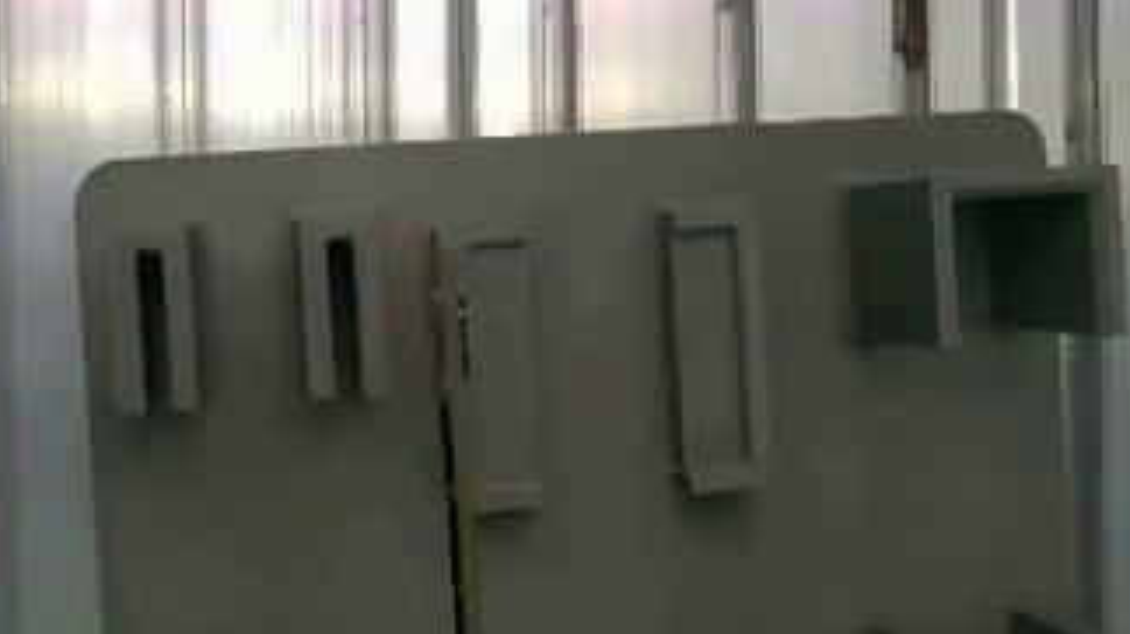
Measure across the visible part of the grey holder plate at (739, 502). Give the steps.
Real span ≈ 20.8 cm
Edges: (105, 579), (1073, 532)
Span in the image = sqrt((1073 - 105)^2 + (579 - 532)^2) = 969 px
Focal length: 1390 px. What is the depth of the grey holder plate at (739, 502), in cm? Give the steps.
Distance = focal length * real span / span in the image = 1390 * 20.8 / 969 = 29.8 cm
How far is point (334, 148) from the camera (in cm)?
28.6
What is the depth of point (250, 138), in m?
0.293
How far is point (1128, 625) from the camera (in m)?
0.308
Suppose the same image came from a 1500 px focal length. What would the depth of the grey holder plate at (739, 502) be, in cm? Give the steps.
Distance = focal length * real span / span in the image = 1500 * 20.8 / 969 = 32.2 cm
